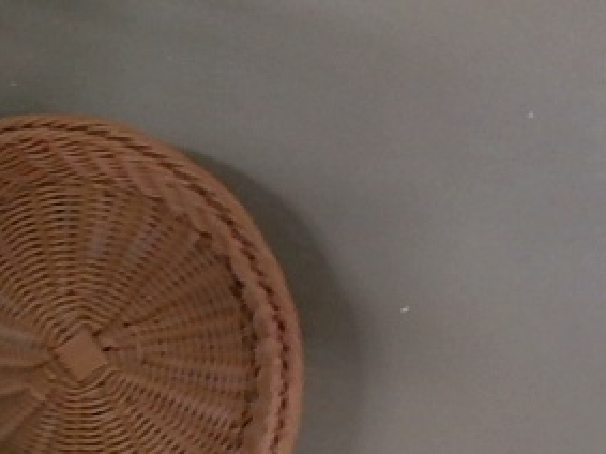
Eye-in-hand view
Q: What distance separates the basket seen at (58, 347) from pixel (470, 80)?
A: 30.4 cm
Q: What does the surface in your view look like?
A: It is a plain, flat, greyish surface with a few tiny white specks on it.
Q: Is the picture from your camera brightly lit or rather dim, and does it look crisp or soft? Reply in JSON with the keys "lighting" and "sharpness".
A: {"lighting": "rather dim", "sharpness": "soft"}
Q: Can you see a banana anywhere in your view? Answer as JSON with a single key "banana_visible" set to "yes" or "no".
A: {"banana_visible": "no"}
